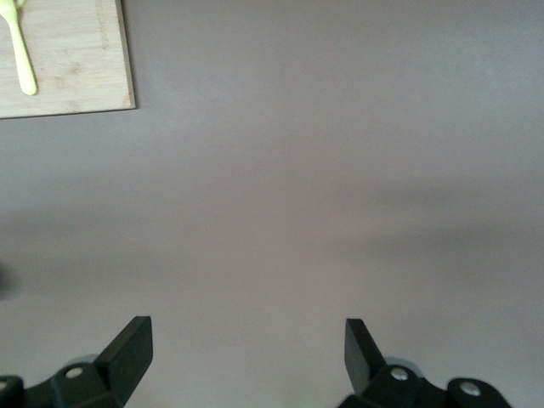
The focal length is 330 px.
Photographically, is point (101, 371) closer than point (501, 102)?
Yes

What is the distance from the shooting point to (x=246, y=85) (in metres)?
0.513

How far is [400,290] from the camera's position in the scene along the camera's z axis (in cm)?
57.4

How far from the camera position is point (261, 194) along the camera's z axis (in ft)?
1.807

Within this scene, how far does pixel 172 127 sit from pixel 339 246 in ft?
1.125

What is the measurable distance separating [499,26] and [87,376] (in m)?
0.619

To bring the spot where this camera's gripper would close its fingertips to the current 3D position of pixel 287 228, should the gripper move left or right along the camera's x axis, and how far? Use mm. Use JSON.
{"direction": "right", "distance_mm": 34}

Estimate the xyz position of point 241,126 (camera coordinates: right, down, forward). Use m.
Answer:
(-0.052, -0.127, 0.528)

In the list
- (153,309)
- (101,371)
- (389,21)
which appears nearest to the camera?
(101,371)

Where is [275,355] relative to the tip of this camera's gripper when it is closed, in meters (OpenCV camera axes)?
(0.014, 0.225, 0.455)

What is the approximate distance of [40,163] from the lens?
0.563 metres

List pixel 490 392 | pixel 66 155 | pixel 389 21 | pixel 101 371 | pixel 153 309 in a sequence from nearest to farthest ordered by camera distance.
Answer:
pixel 490 392, pixel 101 371, pixel 389 21, pixel 66 155, pixel 153 309

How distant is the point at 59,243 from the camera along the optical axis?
0.595m

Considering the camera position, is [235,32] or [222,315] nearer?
[235,32]

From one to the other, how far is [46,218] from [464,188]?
0.721 metres

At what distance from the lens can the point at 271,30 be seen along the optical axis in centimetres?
49.3

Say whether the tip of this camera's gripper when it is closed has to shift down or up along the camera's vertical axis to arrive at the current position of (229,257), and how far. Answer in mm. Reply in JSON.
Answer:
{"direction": "down", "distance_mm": 31}

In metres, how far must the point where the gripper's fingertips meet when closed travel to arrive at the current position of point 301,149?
0.400

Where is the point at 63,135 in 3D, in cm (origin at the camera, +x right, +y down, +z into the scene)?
(-35.5, -11.8, 54.9)

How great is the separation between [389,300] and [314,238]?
176 mm

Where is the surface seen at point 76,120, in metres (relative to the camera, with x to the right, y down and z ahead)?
(-0.328, -0.141, 0.542)

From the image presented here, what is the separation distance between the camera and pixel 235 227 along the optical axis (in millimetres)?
567

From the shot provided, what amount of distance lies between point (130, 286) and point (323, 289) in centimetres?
35.4

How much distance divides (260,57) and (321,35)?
97 millimetres

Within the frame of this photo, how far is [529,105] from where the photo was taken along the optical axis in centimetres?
49.4

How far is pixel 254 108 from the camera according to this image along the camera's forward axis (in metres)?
0.520

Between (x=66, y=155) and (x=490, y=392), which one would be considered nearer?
(x=490, y=392)
